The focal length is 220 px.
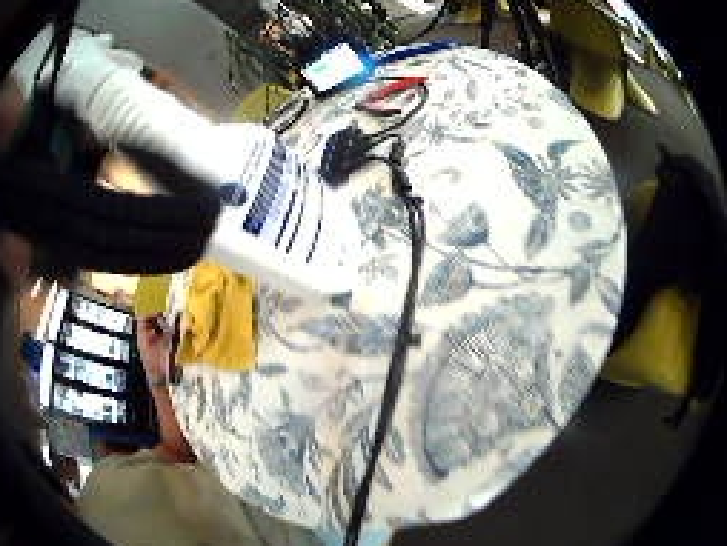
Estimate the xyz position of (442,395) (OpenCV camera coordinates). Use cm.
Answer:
(4.9, 7.4, 11.7)

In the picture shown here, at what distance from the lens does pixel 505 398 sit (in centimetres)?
9.9

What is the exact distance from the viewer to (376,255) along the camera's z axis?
0.585ft

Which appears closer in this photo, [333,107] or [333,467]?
[333,467]

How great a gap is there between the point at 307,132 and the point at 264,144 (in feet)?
0.97

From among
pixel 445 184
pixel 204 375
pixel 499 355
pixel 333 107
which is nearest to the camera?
pixel 499 355

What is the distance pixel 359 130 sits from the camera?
248 millimetres

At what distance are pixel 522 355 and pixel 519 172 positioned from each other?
0.13m

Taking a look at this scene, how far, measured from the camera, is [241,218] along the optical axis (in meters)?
0.10

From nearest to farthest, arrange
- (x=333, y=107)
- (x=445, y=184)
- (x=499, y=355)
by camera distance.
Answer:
1. (x=499, y=355)
2. (x=445, y=184)
3. (x=333, y=107)

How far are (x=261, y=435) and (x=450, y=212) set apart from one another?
0.867 ft

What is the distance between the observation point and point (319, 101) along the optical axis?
0.38 metres

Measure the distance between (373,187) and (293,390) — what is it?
20.6 centimetres

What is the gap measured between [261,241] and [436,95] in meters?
0.28

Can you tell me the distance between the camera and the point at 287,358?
18.3 centimetres

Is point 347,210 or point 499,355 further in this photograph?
point 347,210

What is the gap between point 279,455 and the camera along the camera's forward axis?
14.8cm

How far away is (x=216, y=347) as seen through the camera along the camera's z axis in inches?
8.28

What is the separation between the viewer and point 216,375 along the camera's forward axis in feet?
0.74

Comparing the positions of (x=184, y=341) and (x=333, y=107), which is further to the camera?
(x=333, y=107)

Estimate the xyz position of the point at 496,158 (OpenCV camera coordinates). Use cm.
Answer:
(11.3, -9.5, 15.2)

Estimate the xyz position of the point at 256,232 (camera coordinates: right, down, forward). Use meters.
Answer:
(-0.056, -0.021, 0.104)

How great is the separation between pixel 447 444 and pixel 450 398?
29 millimetres
